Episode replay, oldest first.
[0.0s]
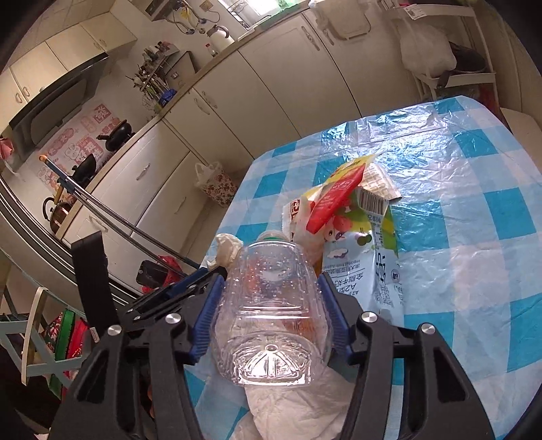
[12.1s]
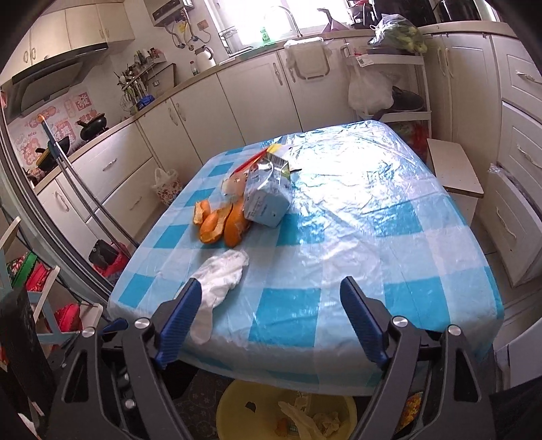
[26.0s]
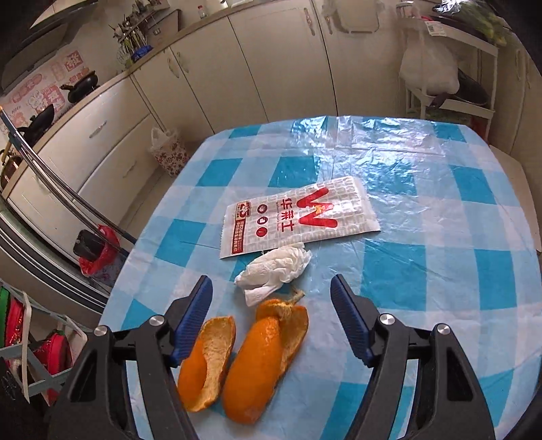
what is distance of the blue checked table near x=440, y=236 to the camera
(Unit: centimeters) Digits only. 13.3
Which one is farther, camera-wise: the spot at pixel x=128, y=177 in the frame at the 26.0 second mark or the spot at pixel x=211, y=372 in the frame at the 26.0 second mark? spot at pixel x=128, y=177 in the frame at the 26.0 second mark
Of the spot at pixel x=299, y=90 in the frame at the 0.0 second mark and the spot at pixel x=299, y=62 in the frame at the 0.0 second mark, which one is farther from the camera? spot at pixel x=299, y=90 in the frame at the 0.0 second mark
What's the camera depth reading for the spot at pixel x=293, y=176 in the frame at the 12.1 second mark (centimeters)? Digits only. 33.5
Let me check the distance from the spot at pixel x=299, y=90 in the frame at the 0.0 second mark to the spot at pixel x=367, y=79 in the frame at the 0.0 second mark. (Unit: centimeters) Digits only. 34.0
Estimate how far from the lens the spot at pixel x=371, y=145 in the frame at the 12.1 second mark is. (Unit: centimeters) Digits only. 33.8
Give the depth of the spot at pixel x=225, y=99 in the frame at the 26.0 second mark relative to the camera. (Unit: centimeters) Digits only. 93.1
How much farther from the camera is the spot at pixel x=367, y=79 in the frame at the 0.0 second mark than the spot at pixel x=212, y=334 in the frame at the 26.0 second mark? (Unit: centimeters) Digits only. 54.4
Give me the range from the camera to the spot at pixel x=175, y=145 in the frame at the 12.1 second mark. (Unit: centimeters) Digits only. 127.4
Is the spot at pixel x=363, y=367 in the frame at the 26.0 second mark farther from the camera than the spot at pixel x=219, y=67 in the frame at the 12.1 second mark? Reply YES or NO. NO
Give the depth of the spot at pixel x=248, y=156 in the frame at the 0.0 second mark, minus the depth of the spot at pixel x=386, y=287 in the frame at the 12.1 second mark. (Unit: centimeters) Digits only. 114.1
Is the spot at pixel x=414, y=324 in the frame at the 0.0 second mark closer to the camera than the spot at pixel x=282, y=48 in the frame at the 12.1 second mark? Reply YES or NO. YES
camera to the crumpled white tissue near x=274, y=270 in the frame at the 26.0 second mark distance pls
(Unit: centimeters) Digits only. 14.8
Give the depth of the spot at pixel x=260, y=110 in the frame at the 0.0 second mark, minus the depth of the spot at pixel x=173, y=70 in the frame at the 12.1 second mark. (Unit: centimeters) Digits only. -24.2
